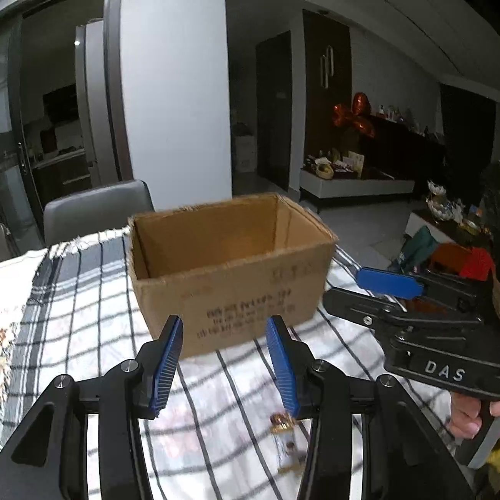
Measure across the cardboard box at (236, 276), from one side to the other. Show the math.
Real size ≈ 20.0 cm
Edges: (224, 202), (248, 340)
Size in the image = √((248 - 224)² + (340 - 202)²) = 140 px
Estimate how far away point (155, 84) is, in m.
0.959
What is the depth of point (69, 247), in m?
0.549
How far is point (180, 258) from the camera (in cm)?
36.9
